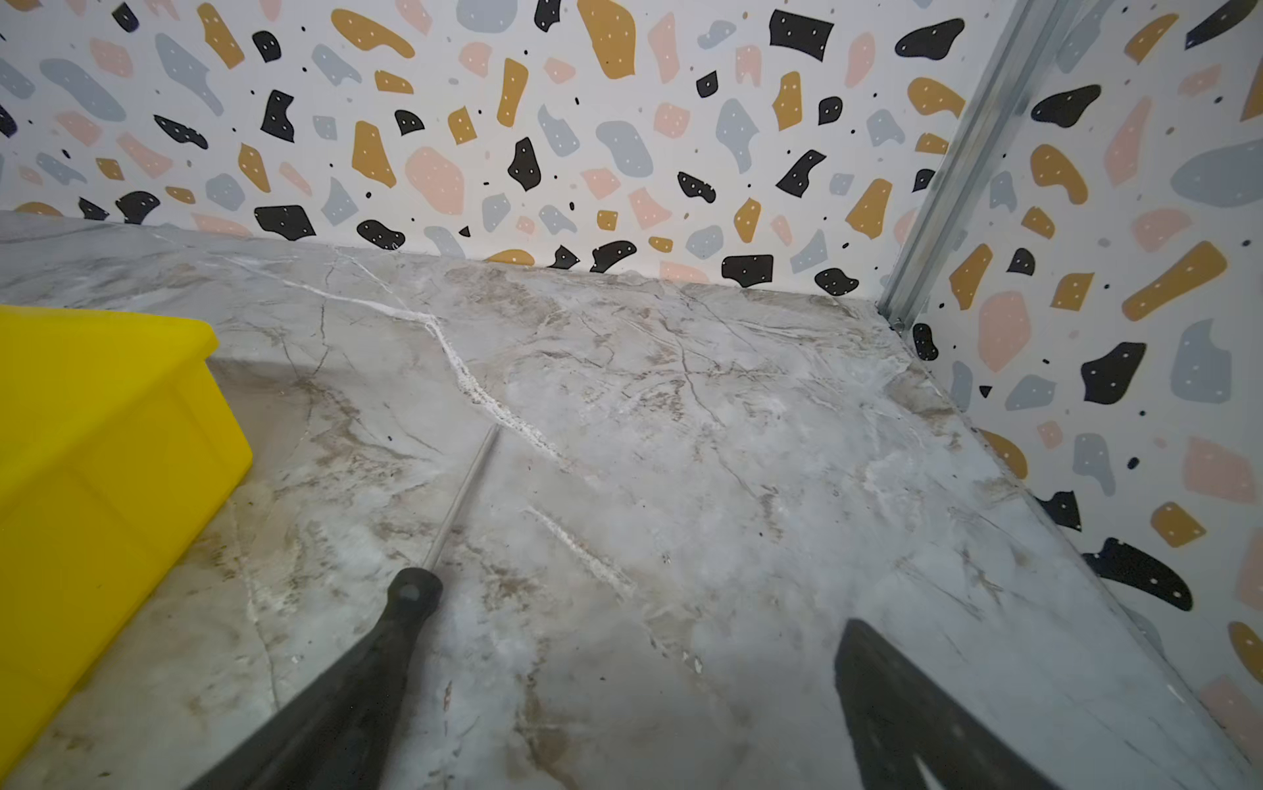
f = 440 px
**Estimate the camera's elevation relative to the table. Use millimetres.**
194

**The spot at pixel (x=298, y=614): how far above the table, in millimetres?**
0

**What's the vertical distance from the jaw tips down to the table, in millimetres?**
97

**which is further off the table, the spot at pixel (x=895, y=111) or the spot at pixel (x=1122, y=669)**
spot at pixel (x=895, y=111)

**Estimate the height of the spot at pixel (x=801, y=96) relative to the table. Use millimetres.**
155

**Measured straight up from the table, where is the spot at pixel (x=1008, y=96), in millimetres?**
173

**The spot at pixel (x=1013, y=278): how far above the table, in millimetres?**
62

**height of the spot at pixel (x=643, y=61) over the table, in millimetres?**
166

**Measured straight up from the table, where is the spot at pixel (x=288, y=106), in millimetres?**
105

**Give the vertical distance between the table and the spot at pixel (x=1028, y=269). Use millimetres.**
73

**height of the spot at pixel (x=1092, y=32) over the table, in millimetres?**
216

